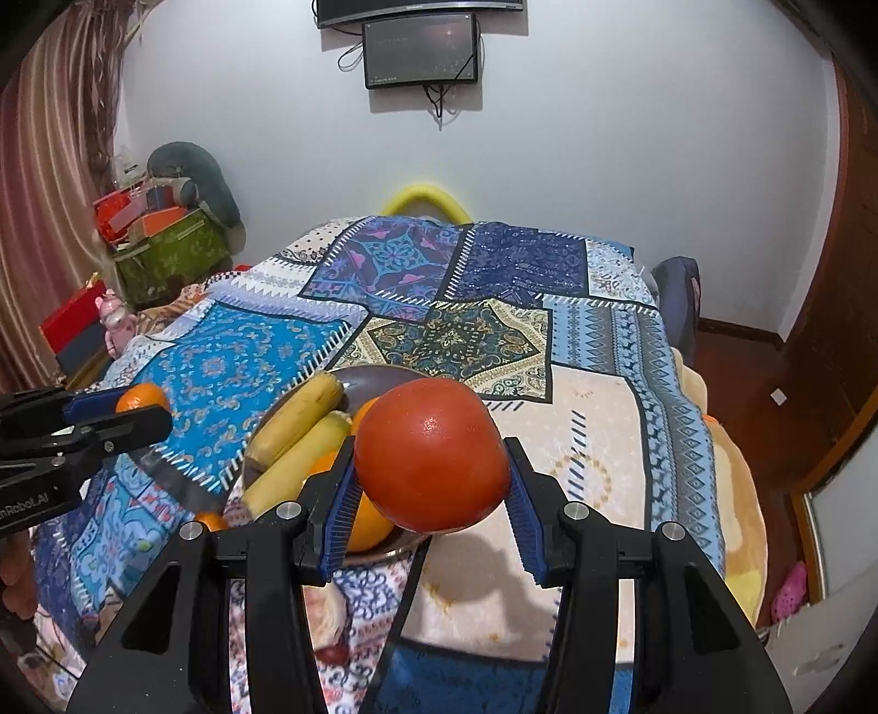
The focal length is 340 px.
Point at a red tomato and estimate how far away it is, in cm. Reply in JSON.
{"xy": [431, 462], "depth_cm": 8.7}
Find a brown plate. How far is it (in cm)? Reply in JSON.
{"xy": [364, 383], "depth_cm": 32.1}
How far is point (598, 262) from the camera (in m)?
0.466
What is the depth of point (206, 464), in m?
0.255
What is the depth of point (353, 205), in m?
1.267
